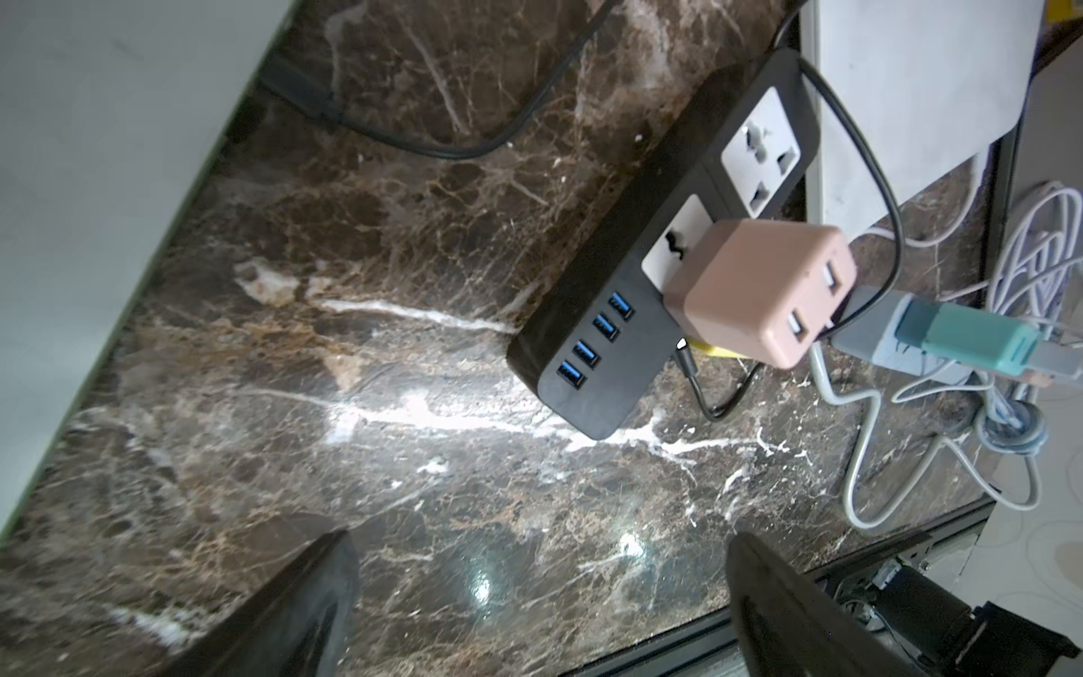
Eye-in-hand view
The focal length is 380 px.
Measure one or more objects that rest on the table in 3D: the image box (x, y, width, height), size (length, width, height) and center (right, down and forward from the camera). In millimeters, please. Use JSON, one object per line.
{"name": "black power strip", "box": [507, 49, 313, 390], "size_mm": [155, 49, 31], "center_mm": [50, -38, 162]}

